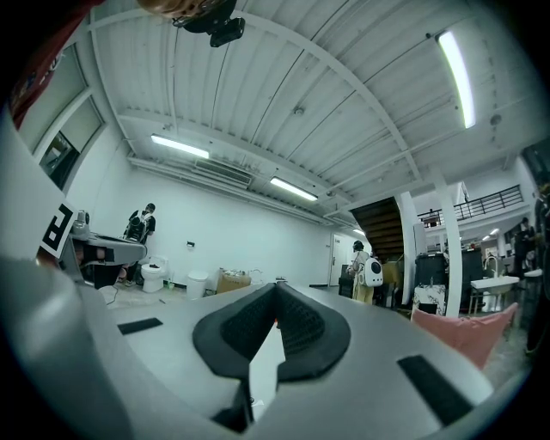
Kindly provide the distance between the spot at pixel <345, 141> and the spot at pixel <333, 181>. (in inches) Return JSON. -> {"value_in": 44.7}
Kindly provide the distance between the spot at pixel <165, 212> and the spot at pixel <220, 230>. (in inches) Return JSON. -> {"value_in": 56.8}
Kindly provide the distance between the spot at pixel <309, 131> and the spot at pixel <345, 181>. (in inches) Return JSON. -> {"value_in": 47.3}
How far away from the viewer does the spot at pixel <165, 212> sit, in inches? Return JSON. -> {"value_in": 100.4}
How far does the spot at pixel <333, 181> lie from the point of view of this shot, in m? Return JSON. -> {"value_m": 2.796}
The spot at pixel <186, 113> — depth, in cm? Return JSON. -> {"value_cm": 147.9}
